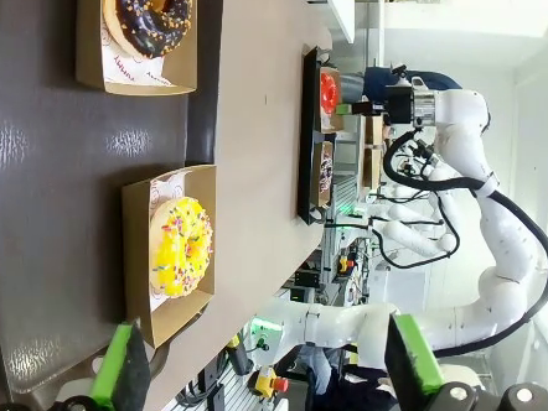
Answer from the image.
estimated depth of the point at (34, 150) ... 25.3 centimetres.
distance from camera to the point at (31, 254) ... 25.9 centimetres.
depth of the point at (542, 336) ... 319.3 centimetres.
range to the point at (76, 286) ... 30.5 centimetres.
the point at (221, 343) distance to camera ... 59.5 centimetres.
